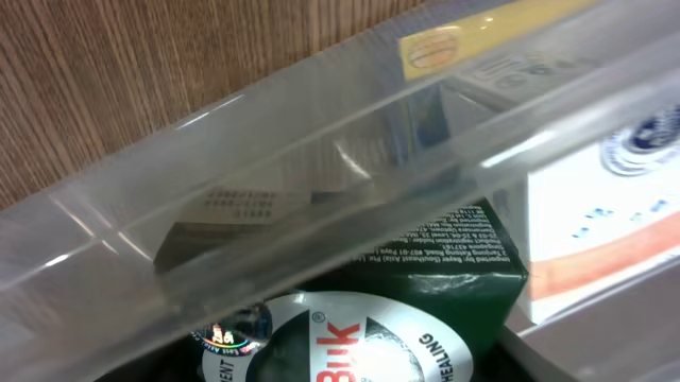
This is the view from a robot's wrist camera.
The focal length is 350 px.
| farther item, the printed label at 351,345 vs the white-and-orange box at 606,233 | white-and-orange box |
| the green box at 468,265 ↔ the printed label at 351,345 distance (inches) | 1 |
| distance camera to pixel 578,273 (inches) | 4 |
